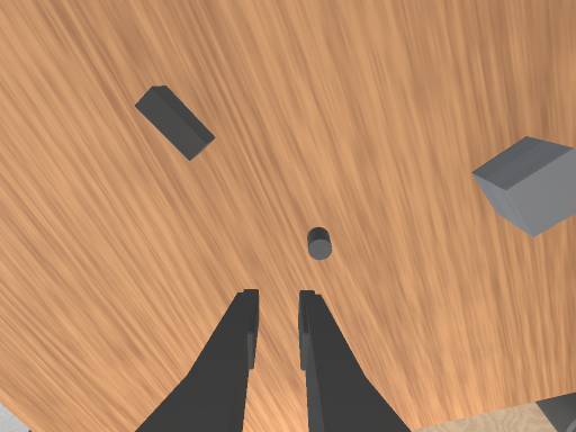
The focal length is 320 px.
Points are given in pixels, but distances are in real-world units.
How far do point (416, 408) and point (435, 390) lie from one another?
1.39 inches

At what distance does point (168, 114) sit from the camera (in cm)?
22.1

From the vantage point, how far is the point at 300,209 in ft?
0.910

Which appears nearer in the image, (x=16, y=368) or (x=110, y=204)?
(x=110, y=204)

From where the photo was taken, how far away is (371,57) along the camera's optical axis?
0.229 metres

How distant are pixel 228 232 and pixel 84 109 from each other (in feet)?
0.491

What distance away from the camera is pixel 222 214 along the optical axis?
281 mm

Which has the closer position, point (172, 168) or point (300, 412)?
point (172, 168)

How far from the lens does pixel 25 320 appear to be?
334 millimetres

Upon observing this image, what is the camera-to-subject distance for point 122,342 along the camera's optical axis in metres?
0.344

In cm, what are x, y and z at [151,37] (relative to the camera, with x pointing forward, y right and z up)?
(22.7, -9.8, 12.8)

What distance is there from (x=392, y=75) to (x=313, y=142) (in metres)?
0.075

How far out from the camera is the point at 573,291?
0.306 meters

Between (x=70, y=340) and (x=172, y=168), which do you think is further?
(x=70, y=340)

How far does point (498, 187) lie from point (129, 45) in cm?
28.5

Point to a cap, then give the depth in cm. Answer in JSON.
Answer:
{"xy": [318, 243], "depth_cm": 26.3}

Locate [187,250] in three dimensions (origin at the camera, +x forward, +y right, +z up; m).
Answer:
(0.296, -0.094, -0.032)

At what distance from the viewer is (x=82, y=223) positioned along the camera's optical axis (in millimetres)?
287

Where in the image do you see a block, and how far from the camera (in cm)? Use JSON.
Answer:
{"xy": [174, 120], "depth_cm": 22.3}
